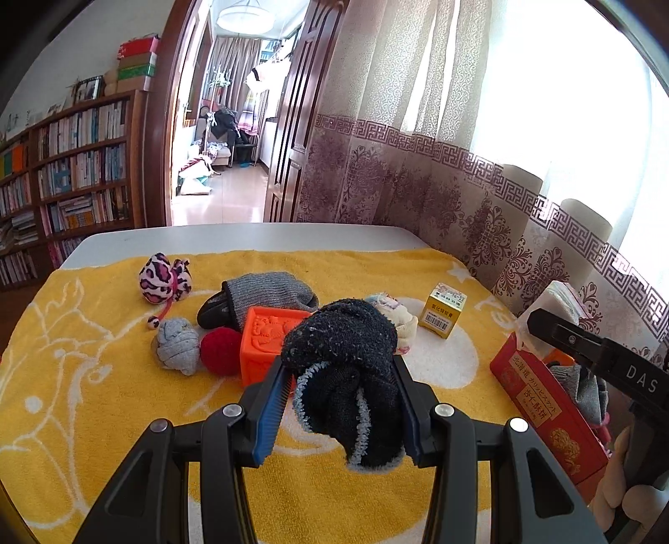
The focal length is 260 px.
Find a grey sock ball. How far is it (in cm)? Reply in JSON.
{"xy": [175, 345], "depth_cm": 17.4}
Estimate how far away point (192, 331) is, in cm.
19.0
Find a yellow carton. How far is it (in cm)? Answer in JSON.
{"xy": [443, 309], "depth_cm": 29.0}
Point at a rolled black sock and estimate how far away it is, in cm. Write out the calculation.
Location: (344, 376)
Opposite edges: (294, 391), (397, 382)
Size in pixels = √((397 - 294)² + (391 - 382)²) = 103 px
Actual size ≈ 3.9 cm
Distance = focal length · actual size / size in pixels = 260 · 3.9 / 103 = 9.8 cm
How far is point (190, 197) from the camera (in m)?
2.489
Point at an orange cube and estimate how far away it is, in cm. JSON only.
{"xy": [267, 339], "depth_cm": 18.3}
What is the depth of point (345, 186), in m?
0.617
